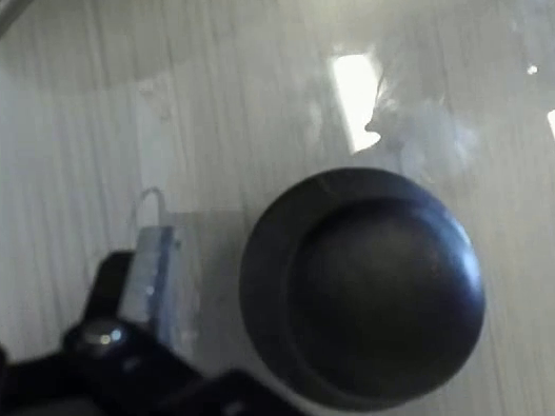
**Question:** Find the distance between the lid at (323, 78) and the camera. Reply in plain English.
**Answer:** It's about 23.3 centimeters away.

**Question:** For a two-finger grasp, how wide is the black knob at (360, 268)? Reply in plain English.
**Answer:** Best guess: 5.7 centimeters.

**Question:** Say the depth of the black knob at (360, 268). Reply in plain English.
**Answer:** The camera is 17.6 centimeters from the black knob at (360, 268).

